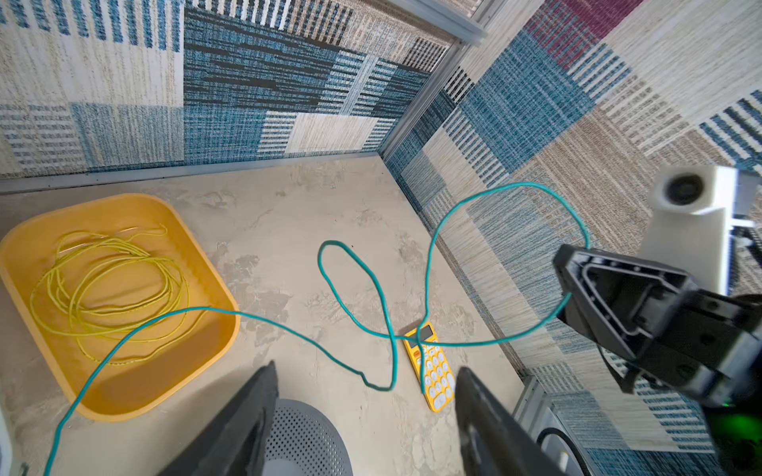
Ignoring sideways offset, the yellow bin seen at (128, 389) is ahead of the fingertips along the tool axis by 145 mm.
Distance from the fingertips to the grey perforated spool: 311 mm.
Laterally, the yellow bin lies away from the gripper tips by 278 mm left.
As shown by the wrist cam, the gripper reaches the yellow bin in aim by moving down.
